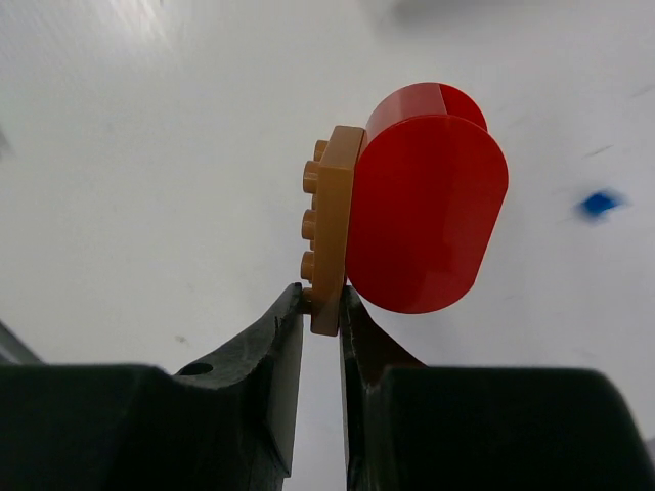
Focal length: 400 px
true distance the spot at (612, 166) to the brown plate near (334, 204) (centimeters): 20.3
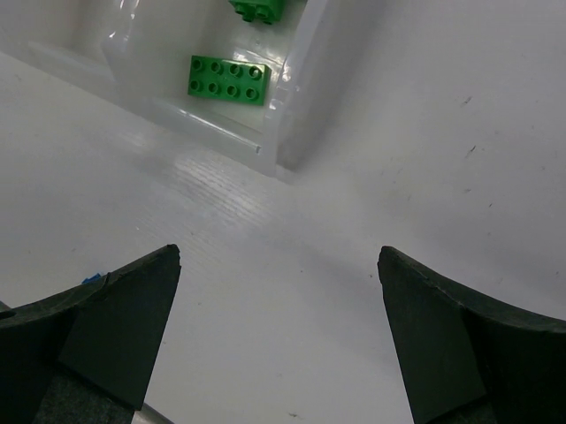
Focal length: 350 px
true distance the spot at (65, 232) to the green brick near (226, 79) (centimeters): 23.4
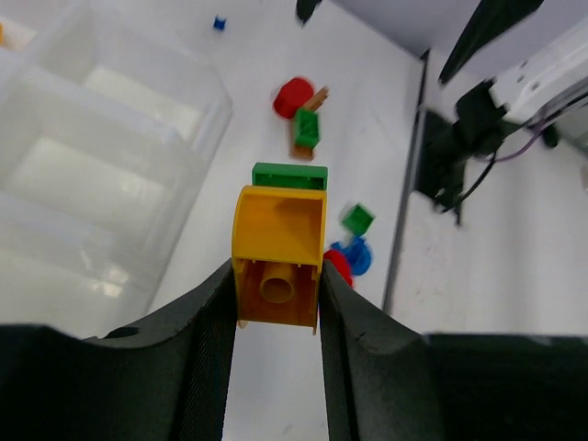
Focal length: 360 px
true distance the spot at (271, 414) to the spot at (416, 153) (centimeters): 45.7
